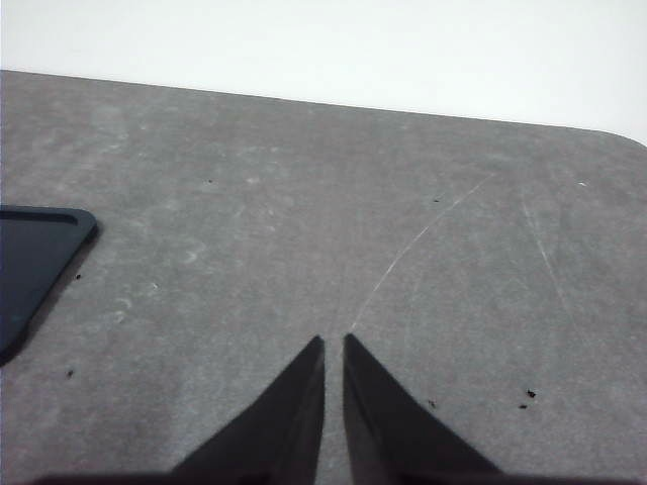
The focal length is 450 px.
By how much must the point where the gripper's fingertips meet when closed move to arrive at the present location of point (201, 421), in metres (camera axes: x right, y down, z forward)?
(-0.066, 0.061, 0.107)

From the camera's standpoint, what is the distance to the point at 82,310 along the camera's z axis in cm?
28.3

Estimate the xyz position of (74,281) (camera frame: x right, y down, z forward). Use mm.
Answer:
(-171, 27, 304)

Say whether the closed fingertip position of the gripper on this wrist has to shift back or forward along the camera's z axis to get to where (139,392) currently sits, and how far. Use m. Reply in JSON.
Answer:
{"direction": "forward", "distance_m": 0.117}

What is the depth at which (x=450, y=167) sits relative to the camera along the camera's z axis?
0.539 meters

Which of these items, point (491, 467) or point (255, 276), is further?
point (255, 276)

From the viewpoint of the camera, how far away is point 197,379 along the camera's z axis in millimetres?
251

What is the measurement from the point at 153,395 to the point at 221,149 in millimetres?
328

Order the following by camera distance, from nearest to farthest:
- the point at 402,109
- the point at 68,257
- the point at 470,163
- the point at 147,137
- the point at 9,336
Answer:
the point at 9,336, the point at 68,257, the point at 147,137, the point at 470,163, the point at 402,109

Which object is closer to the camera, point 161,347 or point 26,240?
point 161,347

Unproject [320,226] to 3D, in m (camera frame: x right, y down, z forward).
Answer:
(-0.009, -0.013, 0.398)

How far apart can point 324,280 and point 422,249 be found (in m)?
0.099

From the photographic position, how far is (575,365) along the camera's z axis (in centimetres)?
29.4

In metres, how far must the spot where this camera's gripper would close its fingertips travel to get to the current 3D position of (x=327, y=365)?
0.153

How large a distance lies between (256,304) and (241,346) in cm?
3.8

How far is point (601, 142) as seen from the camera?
0.682 meters

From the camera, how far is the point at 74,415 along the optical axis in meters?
0.225

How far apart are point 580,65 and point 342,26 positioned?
0.345m

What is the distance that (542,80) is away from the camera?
66.6 cm

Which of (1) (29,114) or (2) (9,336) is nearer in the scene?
(2) (9,336)

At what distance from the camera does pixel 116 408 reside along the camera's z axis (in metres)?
0.231

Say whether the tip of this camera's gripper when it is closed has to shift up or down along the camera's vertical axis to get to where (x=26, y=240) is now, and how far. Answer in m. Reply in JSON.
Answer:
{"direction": "up", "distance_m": 0.030}

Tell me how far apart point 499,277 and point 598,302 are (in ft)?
0.245

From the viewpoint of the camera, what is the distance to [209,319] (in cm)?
29.0

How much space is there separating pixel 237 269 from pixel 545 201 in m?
0.342

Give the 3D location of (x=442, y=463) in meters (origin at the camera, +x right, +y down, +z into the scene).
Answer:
(0.016, 0.033, 0.068)

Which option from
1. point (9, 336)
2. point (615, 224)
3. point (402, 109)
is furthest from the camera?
point (402, 109)
